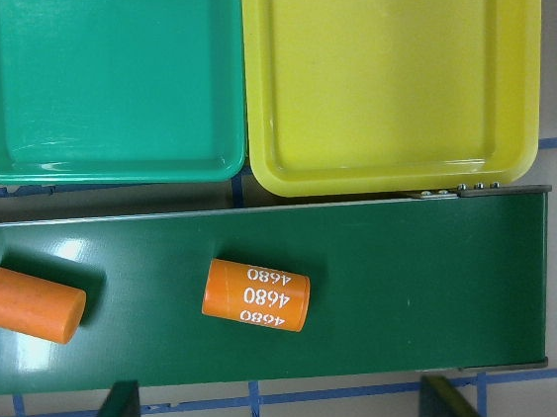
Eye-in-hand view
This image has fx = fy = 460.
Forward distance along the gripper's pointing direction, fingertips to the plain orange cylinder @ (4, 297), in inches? 8.3
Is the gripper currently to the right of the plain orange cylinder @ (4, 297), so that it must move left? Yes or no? Yes
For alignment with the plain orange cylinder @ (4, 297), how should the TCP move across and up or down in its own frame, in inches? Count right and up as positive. [-8.1, -1.0]
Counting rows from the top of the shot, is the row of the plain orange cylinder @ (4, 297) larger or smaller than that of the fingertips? Smaller
